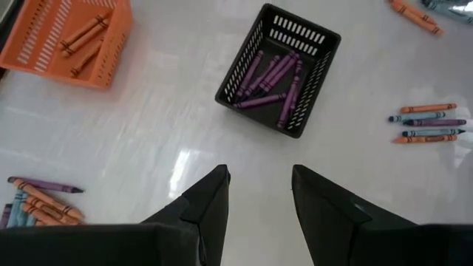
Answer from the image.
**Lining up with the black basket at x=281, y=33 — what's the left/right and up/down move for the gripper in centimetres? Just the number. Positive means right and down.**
(5.1, -7.4)

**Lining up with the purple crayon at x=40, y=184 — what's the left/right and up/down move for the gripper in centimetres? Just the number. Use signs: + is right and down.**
(-26.2, 10.6)

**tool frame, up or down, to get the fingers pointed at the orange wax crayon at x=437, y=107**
down

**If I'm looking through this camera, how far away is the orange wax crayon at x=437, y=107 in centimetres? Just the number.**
35.0

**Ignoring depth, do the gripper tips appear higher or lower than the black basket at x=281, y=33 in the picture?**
lower

